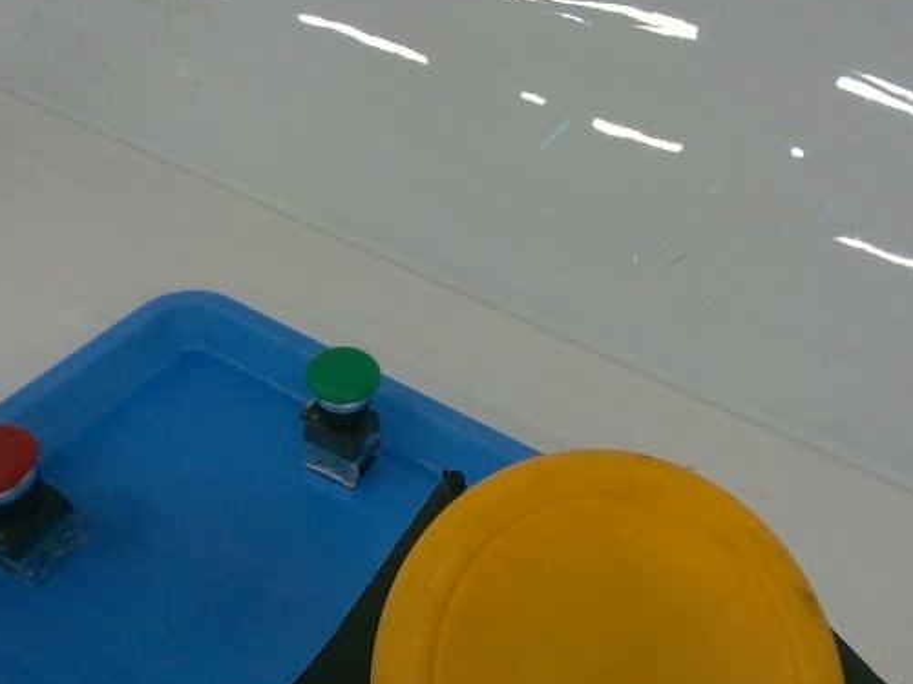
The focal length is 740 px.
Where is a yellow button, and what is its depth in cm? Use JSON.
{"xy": [610, 619], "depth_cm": 6.3}
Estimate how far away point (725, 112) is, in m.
0.484
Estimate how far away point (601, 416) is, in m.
0.498
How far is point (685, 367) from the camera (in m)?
0.541
